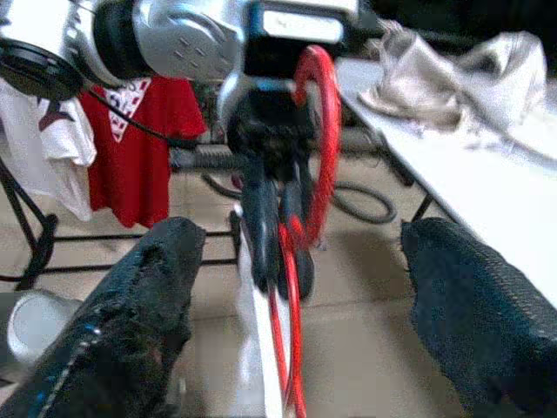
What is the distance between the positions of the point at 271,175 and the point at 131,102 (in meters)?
0.779

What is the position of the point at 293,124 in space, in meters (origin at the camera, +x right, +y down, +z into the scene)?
(0.008, -0.042, 0.182)

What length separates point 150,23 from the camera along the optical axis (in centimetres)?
23.0

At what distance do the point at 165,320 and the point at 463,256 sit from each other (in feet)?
0.215

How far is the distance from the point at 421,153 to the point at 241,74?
46.7 cm

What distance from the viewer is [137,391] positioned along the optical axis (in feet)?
0.212

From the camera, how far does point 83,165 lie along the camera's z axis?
83.2cm

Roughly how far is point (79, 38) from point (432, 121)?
60.4cm

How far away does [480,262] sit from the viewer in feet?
0.237

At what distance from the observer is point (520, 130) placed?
2.105 ft

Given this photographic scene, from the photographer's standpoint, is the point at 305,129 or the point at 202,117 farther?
the point at 202,117

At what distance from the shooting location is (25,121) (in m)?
0.801

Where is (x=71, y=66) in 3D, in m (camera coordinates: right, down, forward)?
(-0.157, -0.104, 0.263)

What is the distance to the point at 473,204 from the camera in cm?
48.8

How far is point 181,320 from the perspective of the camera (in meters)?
0.081

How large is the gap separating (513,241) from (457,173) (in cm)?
15.0

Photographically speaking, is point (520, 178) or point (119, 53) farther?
point (520, 178)

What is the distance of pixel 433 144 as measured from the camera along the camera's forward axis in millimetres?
621

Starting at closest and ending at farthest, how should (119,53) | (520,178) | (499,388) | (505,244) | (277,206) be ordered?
(499,388) → (277,206) → (119,53) → (505,244) → (520,178)

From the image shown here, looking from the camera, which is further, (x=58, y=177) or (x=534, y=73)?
(x=58, y=177)

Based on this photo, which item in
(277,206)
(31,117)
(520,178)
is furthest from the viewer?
(31,117)

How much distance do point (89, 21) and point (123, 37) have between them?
0.034m

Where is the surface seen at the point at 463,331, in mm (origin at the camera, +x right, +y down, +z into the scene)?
(38, 26, 72)
